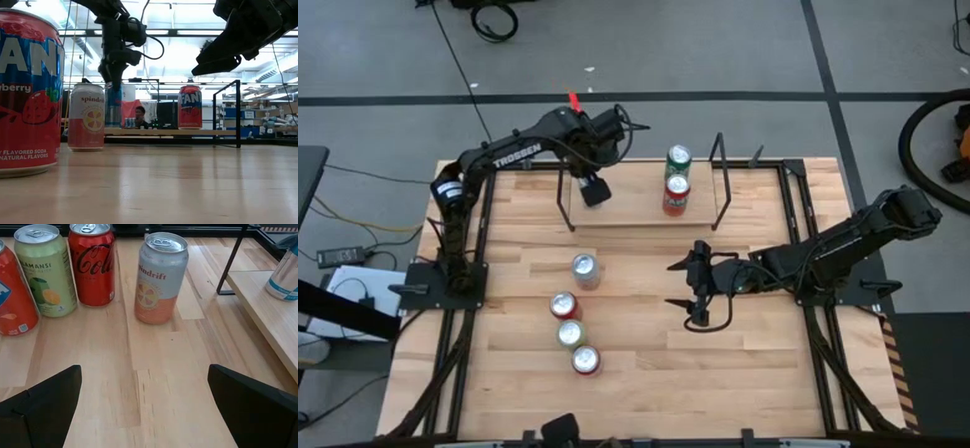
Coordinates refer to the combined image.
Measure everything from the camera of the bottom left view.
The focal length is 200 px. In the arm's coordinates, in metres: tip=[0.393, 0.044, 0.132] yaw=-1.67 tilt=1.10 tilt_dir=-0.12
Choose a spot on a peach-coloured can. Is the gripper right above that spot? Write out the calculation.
Peach-coloured can: pixel (160, 279)
Spot straight below the gripper: (132, 444)
Gap right in the image ≈ 0.032 m
Gap up in the image ≈ 0.172 m
Image right, in the arm's axes = (cos(yaw), sin(yaw)) = (cos(-1.67), sin(-1.67)) = (-0.099, -0.995)
Image up, in the arm's axes = (-sin(yaw), cos(yaw)) = (0.995, -0.099)
Move = gap right × image right + gap up × image up = 0.032 × (-0.099, -0.995) + 0.172 × (0.995, -0.099) = (0.168, -0.049) m
Target = tip + move = (0.393, 0.044) + (0.168, -0.049) = (0.561, -0.005) m
Distance to move = √(0.168² + (-0.049)²) = 0.175 m
Lined up (within 0.02 m)? 0.175 ≥ 0.02, so no
